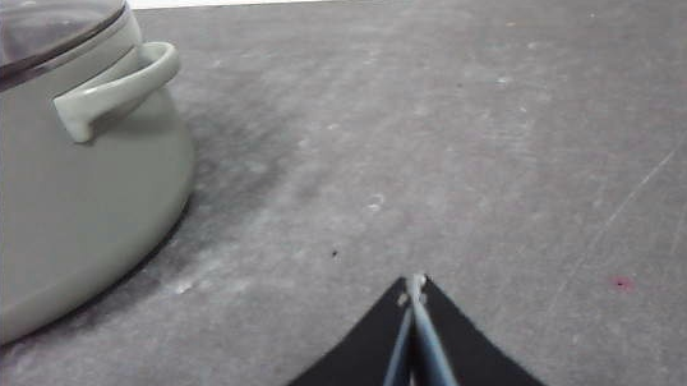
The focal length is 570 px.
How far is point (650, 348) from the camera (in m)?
0.257
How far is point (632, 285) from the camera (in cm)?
29.0
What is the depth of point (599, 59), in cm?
52.8
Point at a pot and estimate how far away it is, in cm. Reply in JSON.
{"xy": [95, 150], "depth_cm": 29.1}
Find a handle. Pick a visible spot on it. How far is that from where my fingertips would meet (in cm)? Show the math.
Where the fingertips would meet: at (413, 290), depth ~ 13.4 cm
Handle: at (118, 88), depth ~ 27.4 cm
Forward = object depth - fingertip depth = 27.4 - 13.4 = 14.0 cm
Right of the fingertips ~ -14.0 cm
Down from the fingertips ~ -6.9 cm
Straight-line distance = sqrt(forward**2 + right**2 + down**2) = sqrt(14.0**2 + (-14.0)**2 + (-6.9)**2) = 21.0 cm
